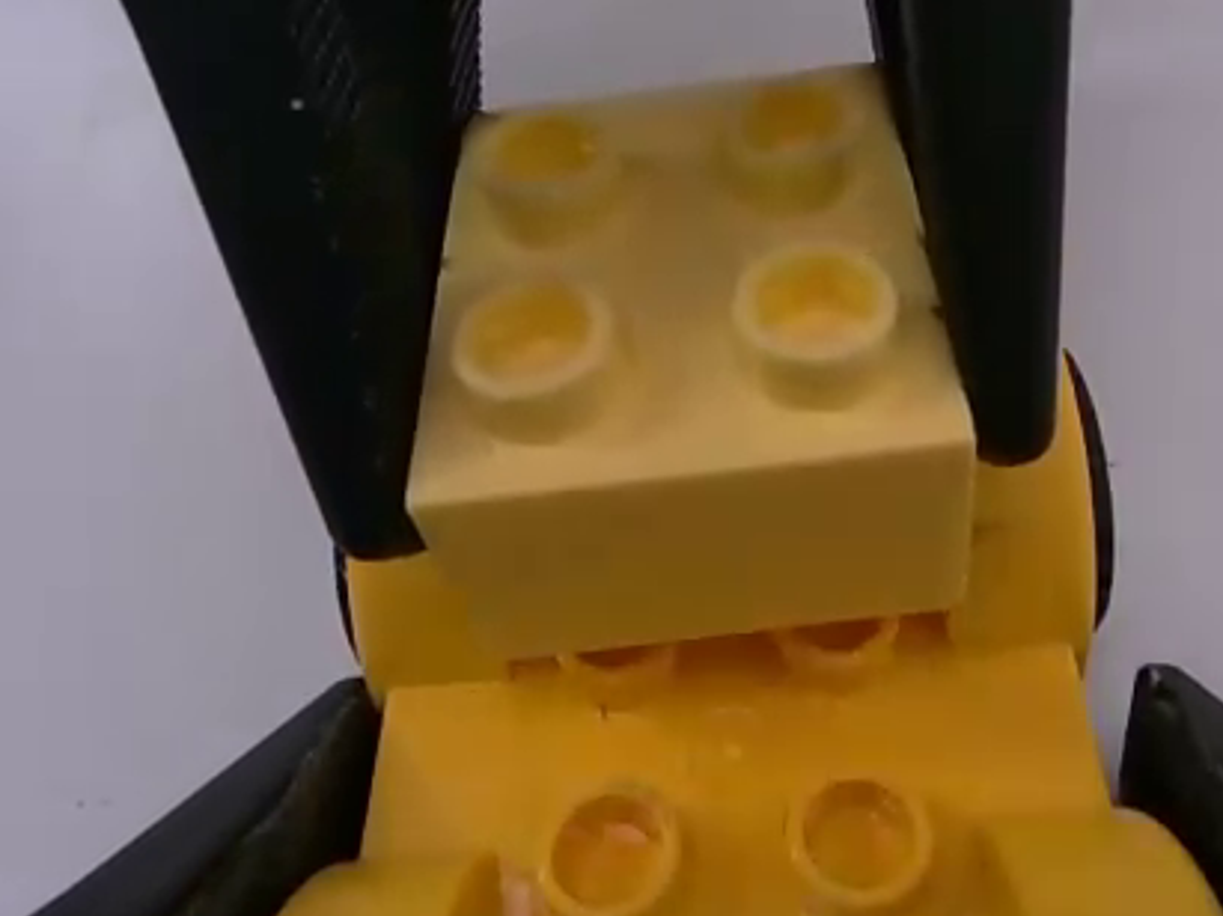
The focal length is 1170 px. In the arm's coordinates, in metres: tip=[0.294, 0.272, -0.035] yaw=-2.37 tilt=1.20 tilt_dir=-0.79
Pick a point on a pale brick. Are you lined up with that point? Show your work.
Pale brick: at (700, 346)
Going straight down, the gripper lands at: (765, 741)
Offset right in the image ~ -0.003 m
Offset up in the image ~ 0.010 m
Image right, in the arm's axes = (cos(yaw), sin(yaw)) = (cos(-2.37), sin(-2.37)) = (-0.717, -0.697)
Image up, in the arm's axes = (-sin(yaw), cos(yaw)) = (0.697, -0.717)
Move = offset right * image right + offset up * image up = -0.003 * (-0.717, -0.697) + 0.010 * (0.697, -0.717) = (0.009, -0.005) m
Goal = tip + move = (0.294, 0.272) + (0.009, -0.005) = (0.303, 0.267) m
Length of the move = sqrt(0.009**2 + (-0.005)**2) = 0.010 m
Lined up (within 0.02 m)? 0.010 < 0.02, so yes
